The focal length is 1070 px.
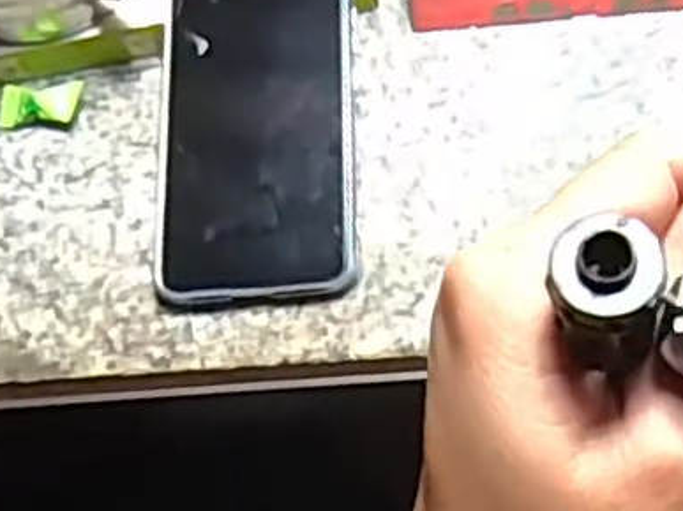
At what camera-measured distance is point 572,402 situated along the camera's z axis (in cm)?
18.2

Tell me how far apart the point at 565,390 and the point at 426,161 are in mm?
257

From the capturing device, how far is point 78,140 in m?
0.471

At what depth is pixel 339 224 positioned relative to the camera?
0.412m

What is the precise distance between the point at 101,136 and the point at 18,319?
8.3 cm

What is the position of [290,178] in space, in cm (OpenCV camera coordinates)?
(-1.8, -3.0, 42.2)

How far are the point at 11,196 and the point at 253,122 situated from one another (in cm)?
10.7

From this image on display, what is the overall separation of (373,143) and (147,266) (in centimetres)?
10.0

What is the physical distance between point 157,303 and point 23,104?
0.113 m

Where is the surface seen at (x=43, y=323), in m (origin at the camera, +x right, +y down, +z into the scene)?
(-0.110, 0.025, 0.437)

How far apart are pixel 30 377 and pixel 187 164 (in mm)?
97

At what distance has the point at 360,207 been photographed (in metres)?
0.428

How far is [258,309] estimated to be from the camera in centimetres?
41.8

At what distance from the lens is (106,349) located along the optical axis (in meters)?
0.426

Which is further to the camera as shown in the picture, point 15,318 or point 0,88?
point 0,88

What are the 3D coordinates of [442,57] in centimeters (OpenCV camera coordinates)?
(4.3, -8.4, 45.2)

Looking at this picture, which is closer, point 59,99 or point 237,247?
point 237,247

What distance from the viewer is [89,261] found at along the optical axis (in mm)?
444

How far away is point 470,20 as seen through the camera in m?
0.454

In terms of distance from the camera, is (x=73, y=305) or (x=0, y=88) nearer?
(x=73, y=305)

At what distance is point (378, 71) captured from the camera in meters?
0.456
